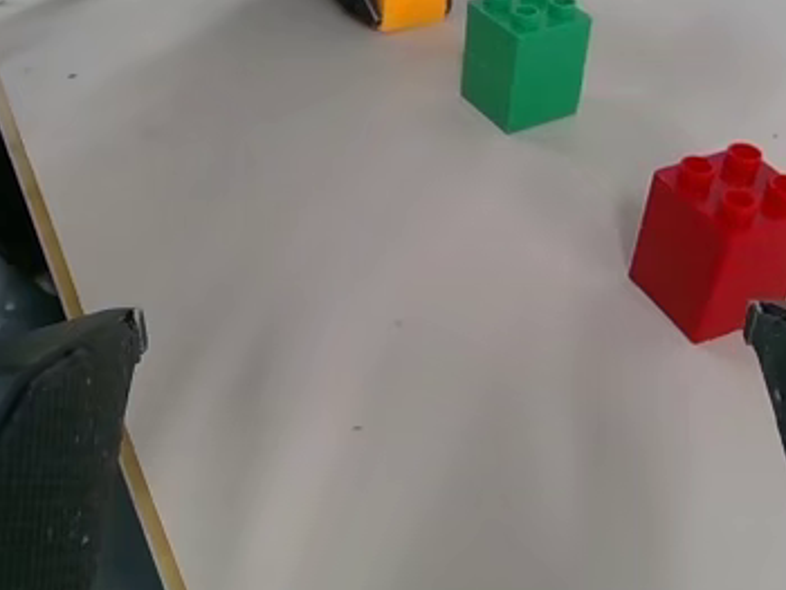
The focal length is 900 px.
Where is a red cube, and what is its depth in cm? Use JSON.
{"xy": [728, 225], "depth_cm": 21.5}
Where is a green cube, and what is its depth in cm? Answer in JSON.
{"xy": [524, 57], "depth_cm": 29.2}
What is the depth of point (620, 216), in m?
0.27
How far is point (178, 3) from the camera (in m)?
0.38
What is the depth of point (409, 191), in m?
0.28
